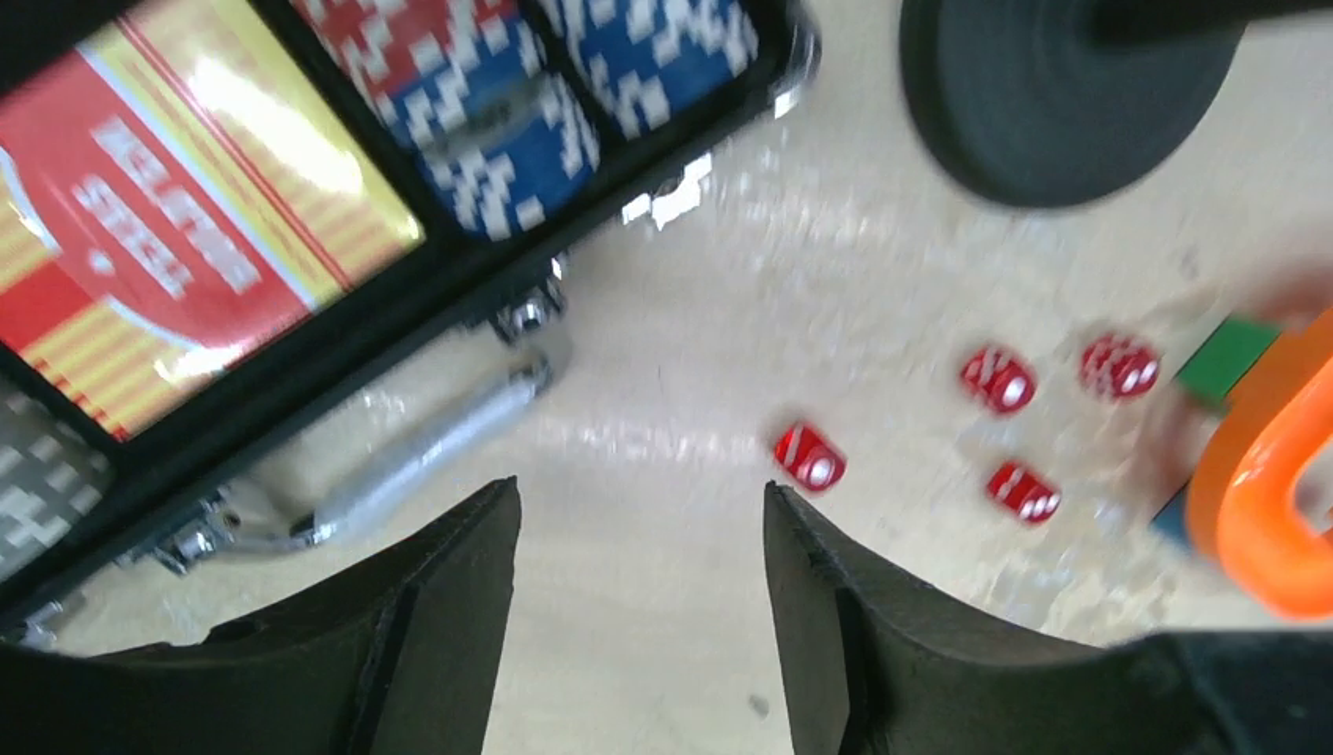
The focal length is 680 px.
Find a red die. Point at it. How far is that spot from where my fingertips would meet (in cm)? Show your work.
Where the fingertips would meet: at (640, 494), depth ≈ 14.8 cm
Red die: at (807, 455), depth ≈ 22.2 cm
Ahead = object depth - fingertip depth = 22.2 - 14.8 = 7.4 cm
Right of the fingertips ≈ 5.1 cm
Down from the fingertips ≈ -0.1 cm
Straight-line distance = √(ahead² + right² + down²) = √(7.4² + 5.1² + (-0.1)²) = 9.0 cm
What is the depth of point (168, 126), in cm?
14.3
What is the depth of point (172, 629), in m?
0.210
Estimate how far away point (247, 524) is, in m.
0.190
